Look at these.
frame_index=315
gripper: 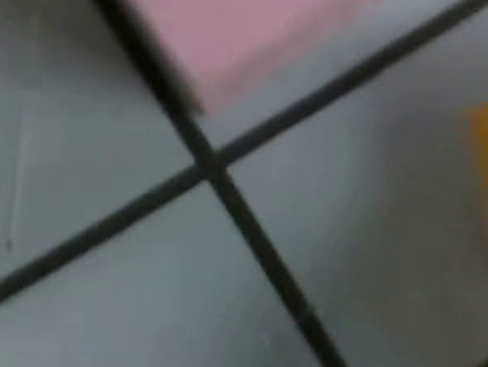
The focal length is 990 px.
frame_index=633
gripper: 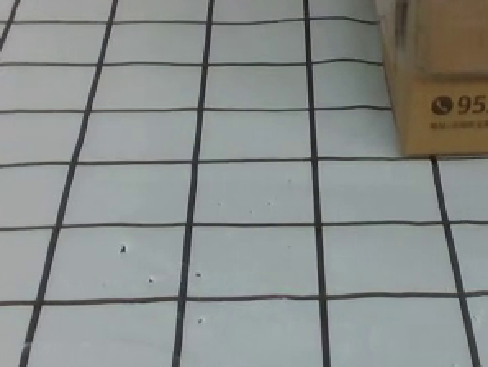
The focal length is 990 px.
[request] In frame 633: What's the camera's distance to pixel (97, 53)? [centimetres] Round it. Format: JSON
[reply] {"estimate_cm": 51}
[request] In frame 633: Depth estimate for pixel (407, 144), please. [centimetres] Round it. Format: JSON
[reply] {"estimate_cm": 42}
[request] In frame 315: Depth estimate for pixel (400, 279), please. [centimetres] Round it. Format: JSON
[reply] {"estimate_cm": 13}
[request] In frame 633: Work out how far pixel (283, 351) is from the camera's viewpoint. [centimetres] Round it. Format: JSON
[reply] {"estimate_cm": 33}
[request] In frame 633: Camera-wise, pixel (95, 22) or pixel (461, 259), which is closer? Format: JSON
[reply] {"estimate": "pixel (461, 259)"}
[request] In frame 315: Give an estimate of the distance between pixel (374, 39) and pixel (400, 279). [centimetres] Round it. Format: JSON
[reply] {"estimate_cm": 3}
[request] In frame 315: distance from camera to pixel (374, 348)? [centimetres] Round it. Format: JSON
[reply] {"estimate_cm": 13}
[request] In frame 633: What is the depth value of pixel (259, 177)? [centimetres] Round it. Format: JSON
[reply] {"estimate_cm": 42}
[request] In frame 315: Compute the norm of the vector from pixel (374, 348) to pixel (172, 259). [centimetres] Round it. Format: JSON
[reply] {"estimate_cm": 3}
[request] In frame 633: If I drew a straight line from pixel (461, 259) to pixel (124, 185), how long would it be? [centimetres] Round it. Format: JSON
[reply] {"estimate_cm": 14}
